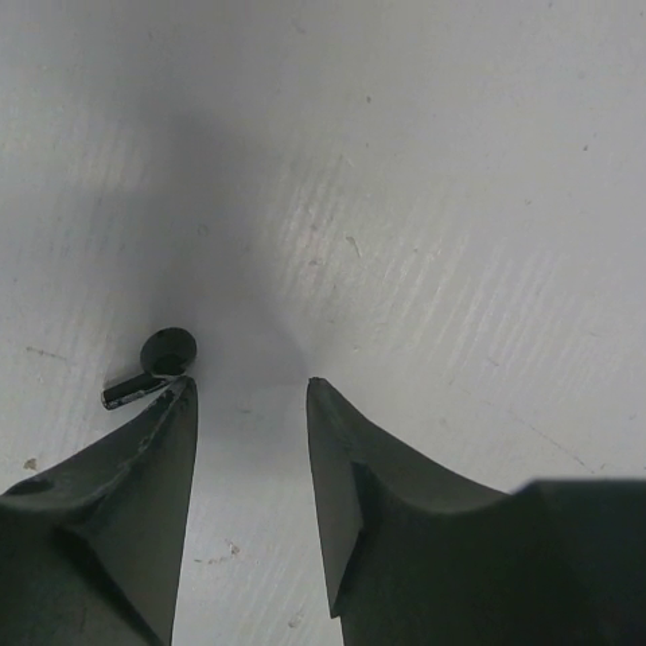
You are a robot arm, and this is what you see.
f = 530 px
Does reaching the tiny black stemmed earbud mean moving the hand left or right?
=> left
